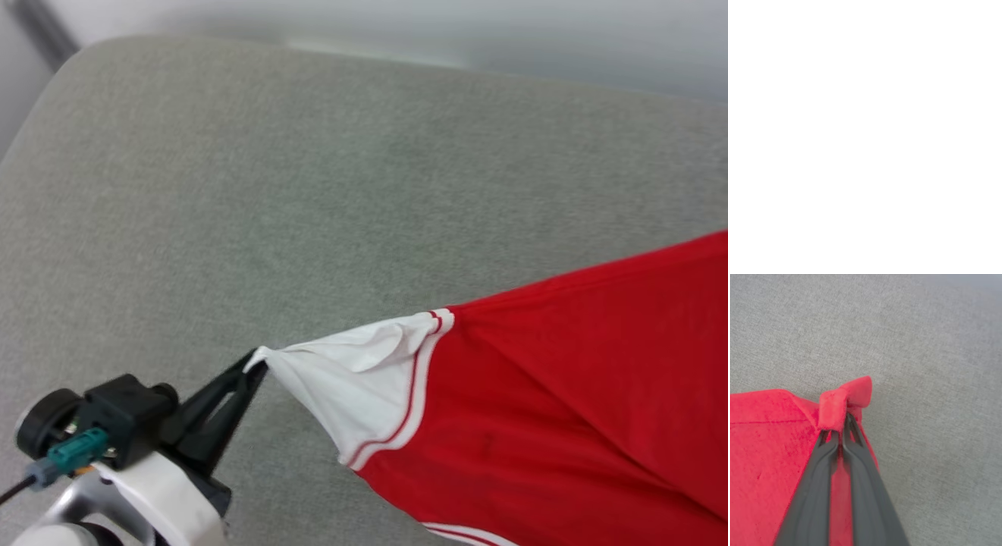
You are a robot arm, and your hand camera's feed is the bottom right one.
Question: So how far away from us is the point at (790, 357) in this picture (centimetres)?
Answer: Approx. 18.8 cm.

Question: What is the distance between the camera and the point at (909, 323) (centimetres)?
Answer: Approx. 21.4 cm.

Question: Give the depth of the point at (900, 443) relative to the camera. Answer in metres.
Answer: Approx. 0.190 m.

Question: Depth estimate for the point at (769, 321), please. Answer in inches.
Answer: Approx. 7.5 in.

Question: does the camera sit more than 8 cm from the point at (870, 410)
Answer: Yes.

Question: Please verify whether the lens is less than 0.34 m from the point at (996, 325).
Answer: Yes.

